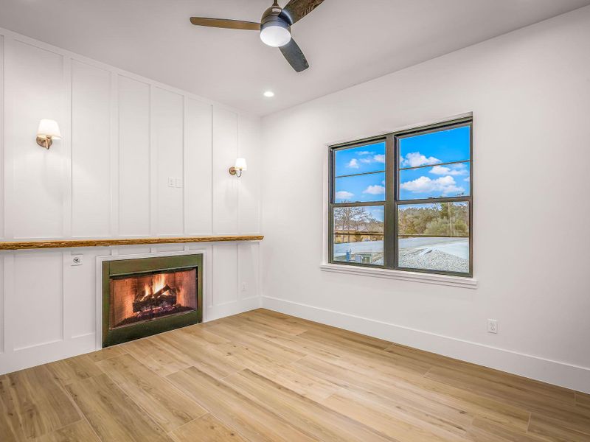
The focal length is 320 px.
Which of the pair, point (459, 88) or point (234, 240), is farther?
point (234, 240)

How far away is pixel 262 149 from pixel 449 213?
2.82 m

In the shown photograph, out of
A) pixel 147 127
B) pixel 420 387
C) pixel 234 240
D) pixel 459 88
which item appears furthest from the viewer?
pixel 234 240

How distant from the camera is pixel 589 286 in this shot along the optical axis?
2464 mm

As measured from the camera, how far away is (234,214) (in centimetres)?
453

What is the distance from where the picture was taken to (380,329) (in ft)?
11.7

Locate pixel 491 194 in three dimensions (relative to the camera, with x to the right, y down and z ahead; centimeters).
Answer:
(174, -24, 289)

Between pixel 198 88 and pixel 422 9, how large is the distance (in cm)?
256

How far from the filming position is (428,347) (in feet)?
10.5

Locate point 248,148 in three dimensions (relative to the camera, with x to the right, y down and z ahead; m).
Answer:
(-0.68, -1.07, 4.75)

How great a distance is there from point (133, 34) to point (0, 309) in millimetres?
2585

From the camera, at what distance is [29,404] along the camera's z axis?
7.32ft

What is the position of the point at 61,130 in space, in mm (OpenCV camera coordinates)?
(-2193, -856, 3013)

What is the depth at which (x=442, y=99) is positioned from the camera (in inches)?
125

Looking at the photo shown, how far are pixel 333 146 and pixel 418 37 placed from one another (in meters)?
1.53

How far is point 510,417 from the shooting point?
7.02 ft

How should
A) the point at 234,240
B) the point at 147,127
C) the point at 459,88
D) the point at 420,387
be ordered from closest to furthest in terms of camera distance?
the point at 420,387 < the point at 459,88 < the point at 147,127 < the point at 234,240

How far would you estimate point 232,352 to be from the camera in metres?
3.14

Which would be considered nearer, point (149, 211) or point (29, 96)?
point (29, 96)

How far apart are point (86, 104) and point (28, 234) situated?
1348mm

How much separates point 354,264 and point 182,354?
2121 millimetres

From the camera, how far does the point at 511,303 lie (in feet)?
9.13

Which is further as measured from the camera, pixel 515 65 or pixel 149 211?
pixel 149 211
